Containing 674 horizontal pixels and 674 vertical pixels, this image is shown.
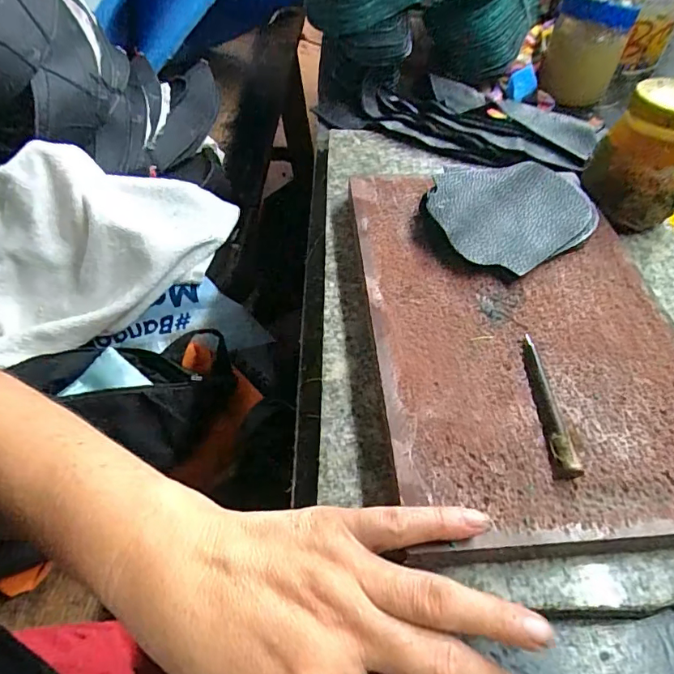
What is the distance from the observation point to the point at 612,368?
0.27 meters

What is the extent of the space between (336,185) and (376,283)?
142 mm

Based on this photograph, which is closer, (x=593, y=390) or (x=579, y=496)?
(x=579, y=496)

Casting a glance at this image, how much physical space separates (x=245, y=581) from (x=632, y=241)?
363 millimetres

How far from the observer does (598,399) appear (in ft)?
0.85

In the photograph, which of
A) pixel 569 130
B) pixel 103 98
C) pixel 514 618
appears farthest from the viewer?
pixel 103 98

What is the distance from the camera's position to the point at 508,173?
1.177 feet

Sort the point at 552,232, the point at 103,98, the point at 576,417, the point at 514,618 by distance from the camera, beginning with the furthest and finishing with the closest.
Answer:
the point at 103,98 > the point at 552,232 > the point at 576,417 > the point at 514,618

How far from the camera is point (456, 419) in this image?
0.817 ft

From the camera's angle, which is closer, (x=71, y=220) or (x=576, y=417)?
(x=576, y=417)

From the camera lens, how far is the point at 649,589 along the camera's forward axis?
0.22 metres

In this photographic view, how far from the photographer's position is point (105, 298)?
0.58 m

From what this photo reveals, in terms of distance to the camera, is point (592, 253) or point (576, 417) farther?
point (592, 253)

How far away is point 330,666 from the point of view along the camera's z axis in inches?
6.95

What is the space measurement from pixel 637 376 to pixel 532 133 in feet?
0.87

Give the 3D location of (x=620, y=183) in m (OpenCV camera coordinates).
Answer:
(0.206, -0.112, 0.361)

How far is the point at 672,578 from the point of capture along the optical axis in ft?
0.74

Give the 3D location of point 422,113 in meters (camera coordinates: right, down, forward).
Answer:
(0.082, -0.215, 0.475)

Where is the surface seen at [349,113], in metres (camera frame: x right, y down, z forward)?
(0.014, -0.243, 0.536)

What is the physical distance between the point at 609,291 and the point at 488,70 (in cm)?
36.0

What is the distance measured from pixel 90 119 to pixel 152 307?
0.27 metres

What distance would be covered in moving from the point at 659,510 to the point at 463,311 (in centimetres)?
13.7

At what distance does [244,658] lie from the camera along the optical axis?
0.18 metres
